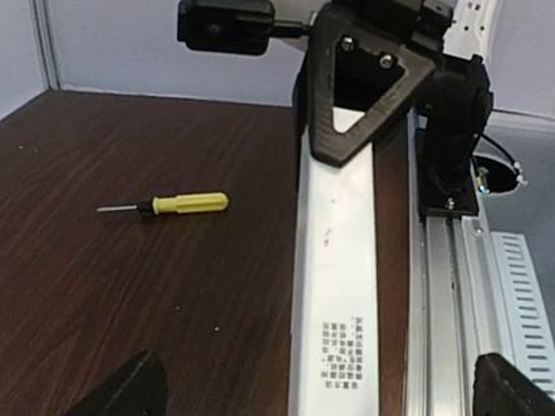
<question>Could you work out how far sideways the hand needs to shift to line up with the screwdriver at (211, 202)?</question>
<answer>Left by 115 mm.</answer>
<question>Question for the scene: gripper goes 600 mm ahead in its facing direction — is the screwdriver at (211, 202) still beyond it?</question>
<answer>Nope.</answer>
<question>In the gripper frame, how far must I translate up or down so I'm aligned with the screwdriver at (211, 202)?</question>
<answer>Down by 157 mm.</answer>
